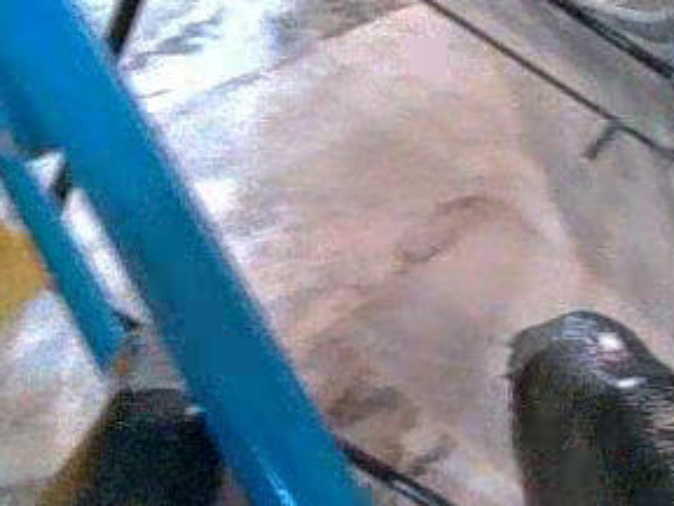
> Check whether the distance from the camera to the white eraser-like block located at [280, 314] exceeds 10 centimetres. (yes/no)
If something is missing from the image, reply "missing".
missing
> Looking at this photo, what's the depth of point [246, 301]? (in centimetres) Spell it out.
Eight centimetres
> For this image, is the camera closer to point [160, 286] or not, when compared with point [237, 190]? (yes/no)
Yes
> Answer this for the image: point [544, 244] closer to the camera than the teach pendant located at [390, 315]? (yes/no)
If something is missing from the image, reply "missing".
missing
